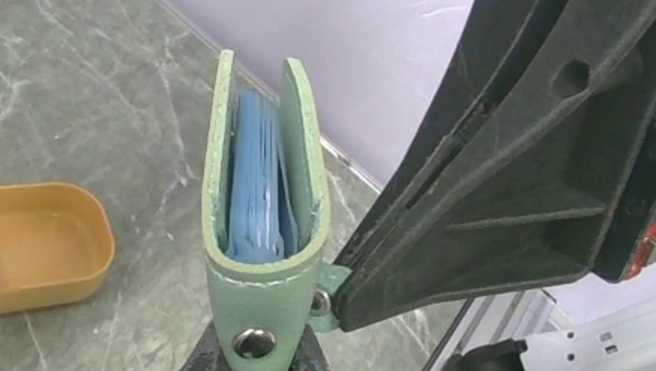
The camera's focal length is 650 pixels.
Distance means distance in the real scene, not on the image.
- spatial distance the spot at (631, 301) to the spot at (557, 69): 27.9 inches
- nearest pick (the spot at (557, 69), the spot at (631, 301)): the spot at (557, 69)
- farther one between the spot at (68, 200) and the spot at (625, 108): the spot at (68, 200)
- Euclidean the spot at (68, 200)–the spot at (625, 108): 20.3 inches
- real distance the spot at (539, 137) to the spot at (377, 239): 1.8 inches
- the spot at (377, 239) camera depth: 6.5 inches
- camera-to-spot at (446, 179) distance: 6.4 inches
